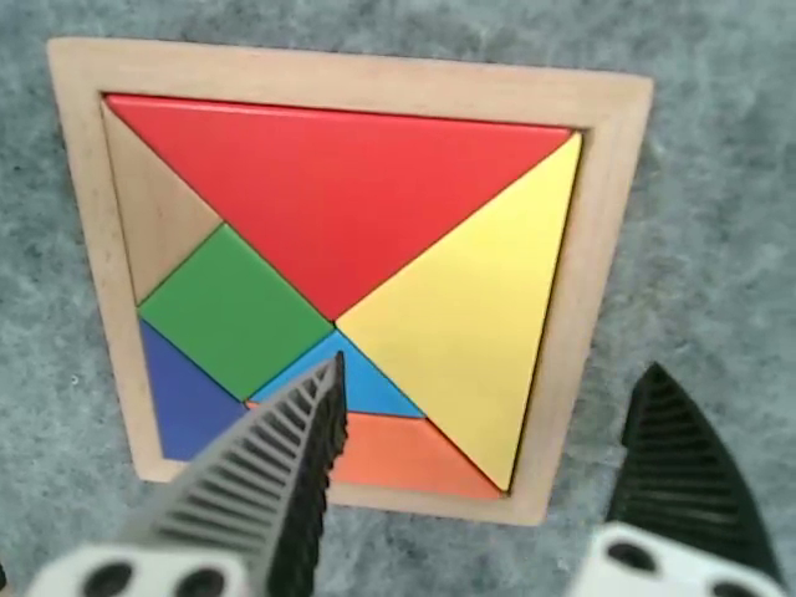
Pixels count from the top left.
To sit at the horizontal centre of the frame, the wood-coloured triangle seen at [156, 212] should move right.
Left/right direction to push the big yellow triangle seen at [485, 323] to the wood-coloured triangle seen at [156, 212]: left.
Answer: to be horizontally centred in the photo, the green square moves right.
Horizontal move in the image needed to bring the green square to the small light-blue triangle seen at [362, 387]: right.
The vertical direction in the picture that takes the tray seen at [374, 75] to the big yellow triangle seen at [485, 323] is down.
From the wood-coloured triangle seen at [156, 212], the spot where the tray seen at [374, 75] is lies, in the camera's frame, 51 mm right, 25 mm up and 17 mm back.
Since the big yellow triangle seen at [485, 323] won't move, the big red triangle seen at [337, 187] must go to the right in the image to meet it.
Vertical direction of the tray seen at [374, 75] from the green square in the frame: up
